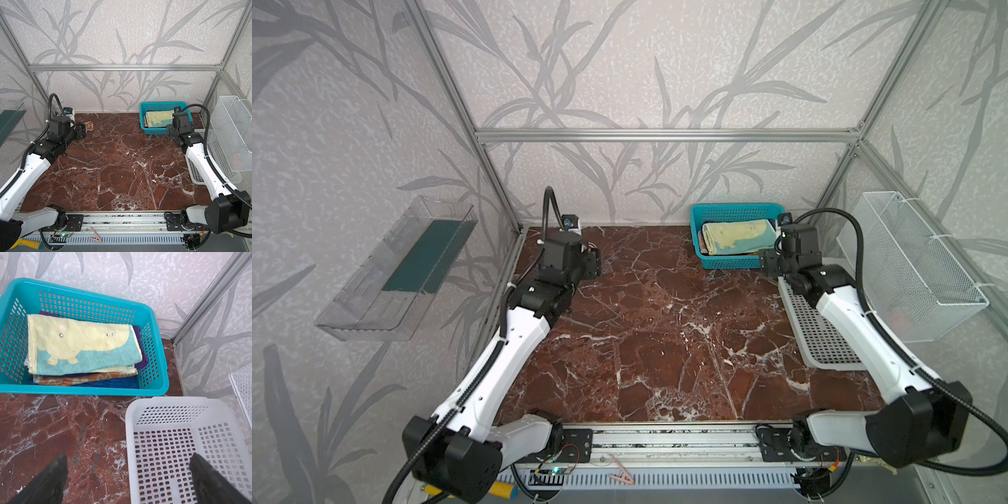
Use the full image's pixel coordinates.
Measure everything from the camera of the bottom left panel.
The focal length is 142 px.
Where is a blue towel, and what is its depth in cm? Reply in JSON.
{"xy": [115, 383], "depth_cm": 38.9}
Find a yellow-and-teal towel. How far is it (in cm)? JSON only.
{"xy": [81, 339], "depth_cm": 35.3}
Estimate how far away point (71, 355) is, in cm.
33.3
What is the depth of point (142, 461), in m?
0.330
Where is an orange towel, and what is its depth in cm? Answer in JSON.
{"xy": [61, 381], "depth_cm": 33.5}
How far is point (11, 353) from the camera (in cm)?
29.5
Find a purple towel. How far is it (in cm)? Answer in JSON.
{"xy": [143, 362], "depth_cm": 38.3}
